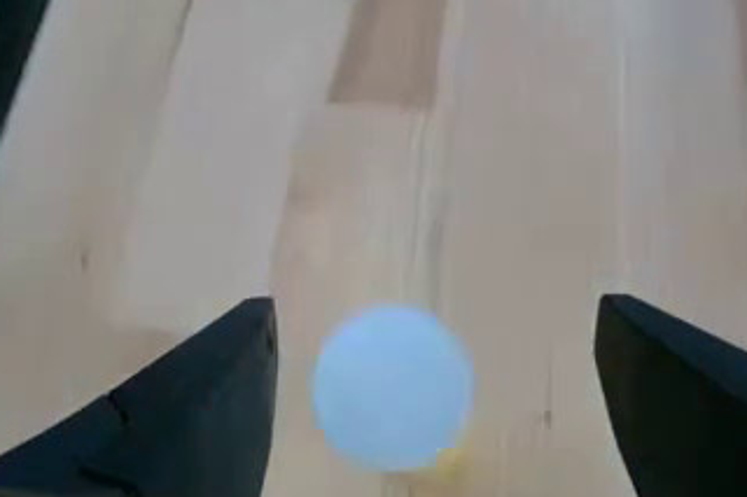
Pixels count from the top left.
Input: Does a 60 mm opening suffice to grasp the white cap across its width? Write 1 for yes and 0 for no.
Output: 1
